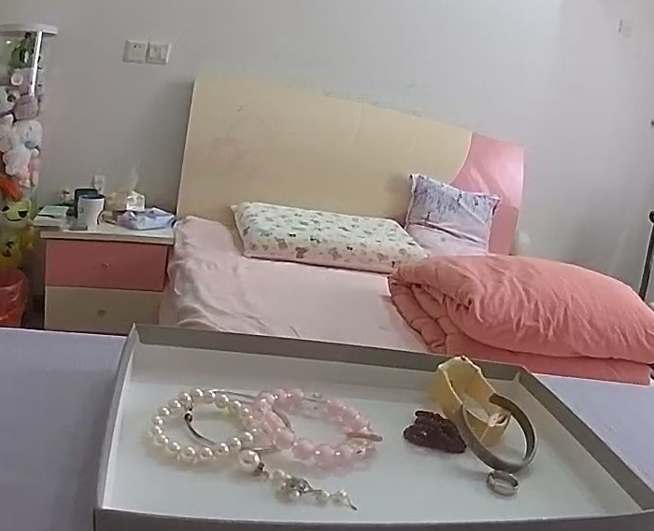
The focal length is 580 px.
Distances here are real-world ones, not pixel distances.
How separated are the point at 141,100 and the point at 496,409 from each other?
6.657ft

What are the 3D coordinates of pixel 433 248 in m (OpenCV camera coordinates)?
(0.405, -0.072, 2.191)

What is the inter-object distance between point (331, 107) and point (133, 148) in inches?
31.03

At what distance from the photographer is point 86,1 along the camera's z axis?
6.322 feet

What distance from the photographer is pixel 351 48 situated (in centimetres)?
227.1

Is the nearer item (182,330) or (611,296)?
(182,330)

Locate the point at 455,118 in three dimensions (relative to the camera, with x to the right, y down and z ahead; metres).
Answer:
(0.566, -0.674, 2.471)

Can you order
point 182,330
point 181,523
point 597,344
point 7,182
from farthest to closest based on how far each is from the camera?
point 7,182, point 597,344, point 182,330, point 181,523

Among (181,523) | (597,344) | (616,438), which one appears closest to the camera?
(181,523)

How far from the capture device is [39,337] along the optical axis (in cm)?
41.9

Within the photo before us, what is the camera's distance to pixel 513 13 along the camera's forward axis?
7.905ft

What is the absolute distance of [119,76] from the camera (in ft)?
6.713

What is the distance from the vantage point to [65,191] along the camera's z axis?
2091mm

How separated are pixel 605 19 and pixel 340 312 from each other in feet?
7.407

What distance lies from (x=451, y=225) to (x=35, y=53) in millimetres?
1753

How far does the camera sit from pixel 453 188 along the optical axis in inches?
93.84

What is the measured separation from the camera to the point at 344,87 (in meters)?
2.307

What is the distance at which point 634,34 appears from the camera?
2.605 m

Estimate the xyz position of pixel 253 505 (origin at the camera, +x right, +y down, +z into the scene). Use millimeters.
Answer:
(-38, 123, 276)

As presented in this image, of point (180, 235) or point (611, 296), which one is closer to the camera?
point (611, 296)

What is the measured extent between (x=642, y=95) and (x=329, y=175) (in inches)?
72.81

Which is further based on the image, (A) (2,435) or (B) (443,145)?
(B) (443,145)

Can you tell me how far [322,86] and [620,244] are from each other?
1.852 meters
